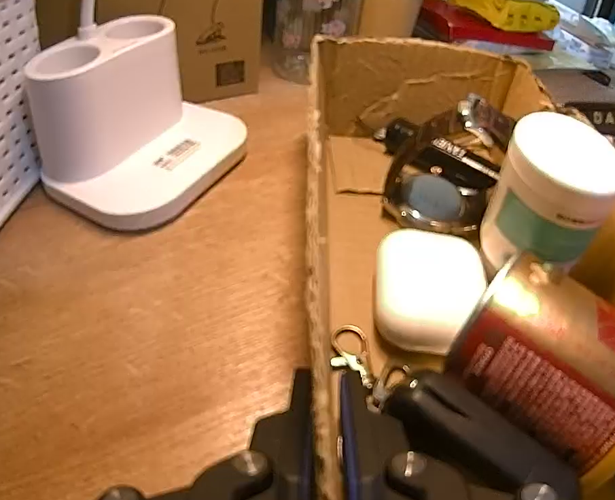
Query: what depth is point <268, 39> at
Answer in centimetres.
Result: About 34.0 cm from the camera.
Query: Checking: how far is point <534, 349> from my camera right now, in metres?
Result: Roughly 0.096 m.
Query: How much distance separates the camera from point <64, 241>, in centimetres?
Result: That's 17.9 cm.
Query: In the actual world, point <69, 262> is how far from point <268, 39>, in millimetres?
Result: The distance is about 268 mm.
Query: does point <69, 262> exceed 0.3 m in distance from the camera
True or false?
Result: false
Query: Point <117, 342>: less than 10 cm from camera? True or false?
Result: false
